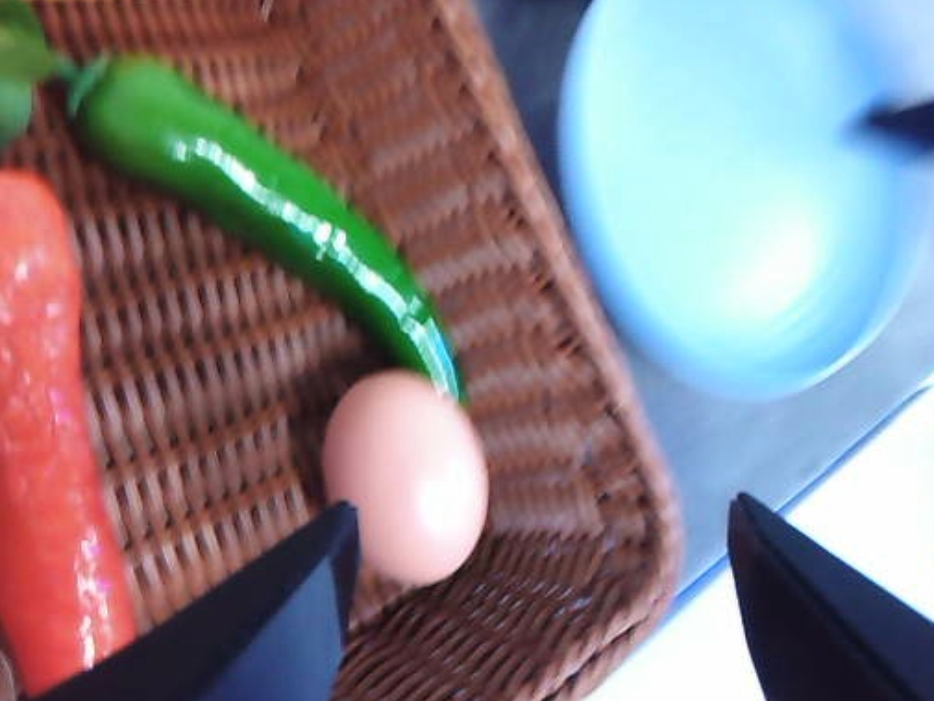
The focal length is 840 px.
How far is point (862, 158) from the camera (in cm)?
40.1
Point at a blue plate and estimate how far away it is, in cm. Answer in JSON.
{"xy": [748, 226], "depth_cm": 39.2}
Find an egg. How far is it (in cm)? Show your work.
Position in the image: (404, 448)
Endpoints: (355, 383), (459, 564)
Apparent span = sqrt((459 - 355)^2 + (564 - 383)^2) = 209 px
Actual span: about 5.8 cm
Depth = focal length * actual span / apparent span = 840 * 5.8 / 209 = 23.3 cm
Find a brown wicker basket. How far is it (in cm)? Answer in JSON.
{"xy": [341, 41], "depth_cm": 27.5}
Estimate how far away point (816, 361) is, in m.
0.372
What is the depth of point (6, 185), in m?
0.182
